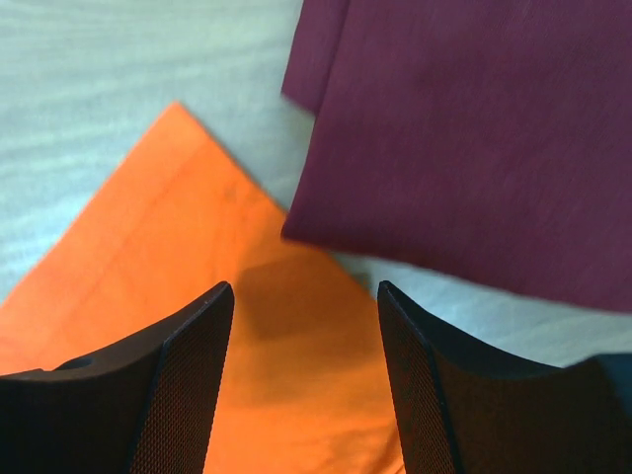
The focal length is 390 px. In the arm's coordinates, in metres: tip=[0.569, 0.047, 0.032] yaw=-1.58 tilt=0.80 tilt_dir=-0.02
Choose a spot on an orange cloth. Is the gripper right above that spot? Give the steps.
Orange cloth: at (179, 222)
Where the gripper would land: (303, 284)
Error right in the image: about -0.050 m
Error up in the image: about 0.026 m
Image right, in the arm's axes = (cos(yaw), sin(yaw)) = (cos(-1.58), sin(-1.58)) = (-0.009, -1.000)
Image up, in the arm's axes = (-sin(yaw), cos(yaw)) = (1.000, -0.009)
Move = error right * image right + error up * image up = -0.050 * (-0.009, -1.000) + 0.026 * (1.000, -0.009) = (0.026, 0.050) m
Goal = tip + move = (0.569, 0.047) + (0.026, 0.050) = (0.595, 0.097) m
Length of the move = sqrt(0.026^2 + 0.050^2) = 0.056 m
Lined up (within 0.02 m)? 0.056 >= 0.02, so no
